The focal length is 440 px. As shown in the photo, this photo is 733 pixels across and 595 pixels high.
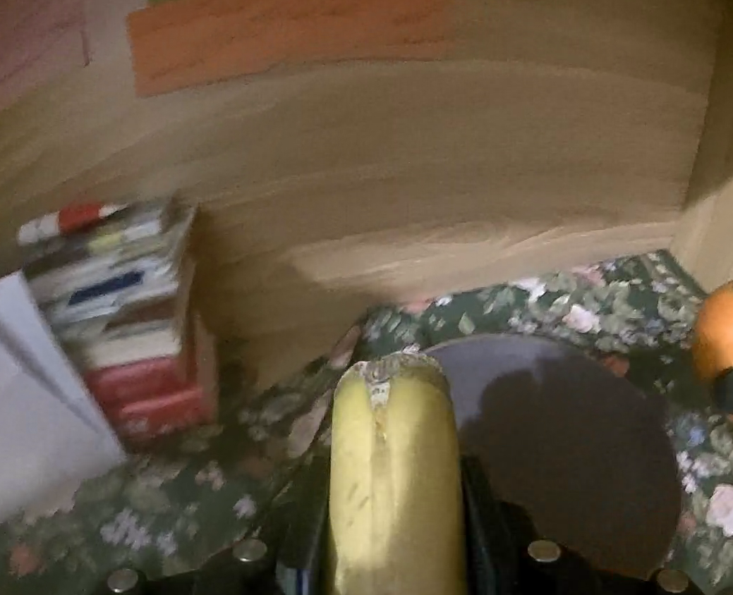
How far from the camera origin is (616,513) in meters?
0.19

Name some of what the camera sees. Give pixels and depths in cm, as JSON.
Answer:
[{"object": "round dark purple plate", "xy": [576, 440], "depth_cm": 23.3}, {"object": "long yellow banana", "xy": [396, 574], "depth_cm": 6.9}]

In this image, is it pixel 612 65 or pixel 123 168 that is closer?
pixel 123 168

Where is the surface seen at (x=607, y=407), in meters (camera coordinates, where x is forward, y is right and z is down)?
(0.243, 0.157, 0.068)

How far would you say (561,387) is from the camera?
10.32 inches

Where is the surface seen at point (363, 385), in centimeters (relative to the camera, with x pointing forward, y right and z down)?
(10.4, -0.1, 2.1)

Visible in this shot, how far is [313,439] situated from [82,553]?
159mm

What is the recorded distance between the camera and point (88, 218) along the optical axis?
0.24 meters

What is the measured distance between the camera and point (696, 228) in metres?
0.39

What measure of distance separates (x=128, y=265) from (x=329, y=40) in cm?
18.3

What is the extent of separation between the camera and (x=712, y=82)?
309 millimetres

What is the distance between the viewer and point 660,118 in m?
0.33

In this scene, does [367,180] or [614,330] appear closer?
[367,180]

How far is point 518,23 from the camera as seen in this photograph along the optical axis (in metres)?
0.26

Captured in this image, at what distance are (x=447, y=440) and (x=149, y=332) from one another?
18.3 centimetres

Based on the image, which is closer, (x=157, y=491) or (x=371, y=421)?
(x=371, y=421)

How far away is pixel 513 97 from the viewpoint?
298 mm

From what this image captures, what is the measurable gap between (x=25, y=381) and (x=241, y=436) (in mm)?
133
